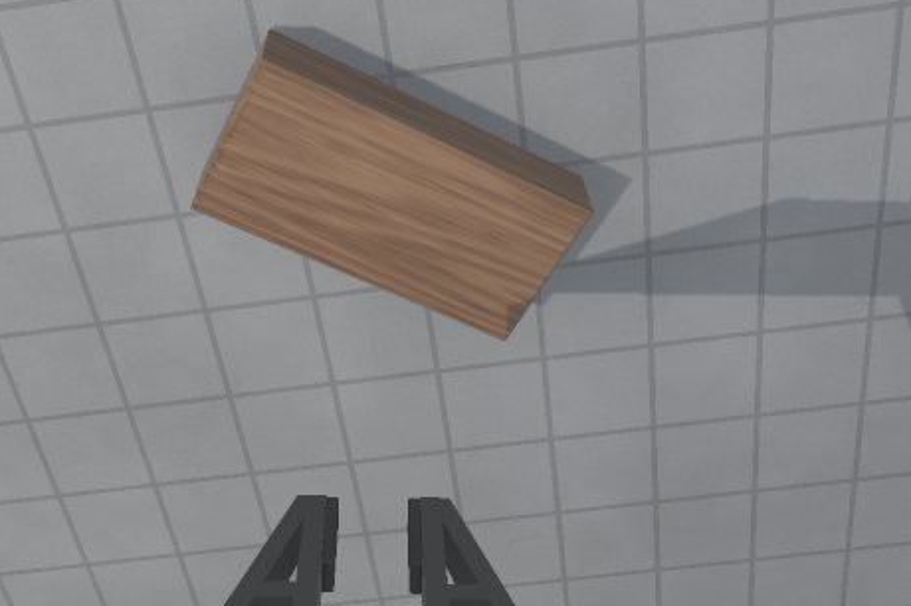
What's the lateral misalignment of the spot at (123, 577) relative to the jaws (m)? The left-right offset of the spot at (123, 577) with respect to the end effector is 0.072 m to the left.
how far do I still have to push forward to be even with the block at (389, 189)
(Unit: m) The forward offset of the block at (389, 189) from the gripper's fingertips along the approach axis is 0.060 m.
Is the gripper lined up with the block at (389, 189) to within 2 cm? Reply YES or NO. NO
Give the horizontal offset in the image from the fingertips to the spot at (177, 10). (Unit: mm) The lateral offset of the spot at (177, 10) from the gripper fingertips is 40 mm to the left.
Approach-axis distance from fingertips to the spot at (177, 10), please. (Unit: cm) The gripper's remaining advance to be level with the spot at (177, 10) is 7.4 cm.
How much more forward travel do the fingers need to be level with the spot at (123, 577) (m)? Along the gripper's pointing direction, the spot at (123, 577) lies ahead of the fingertips by 0.102 m.
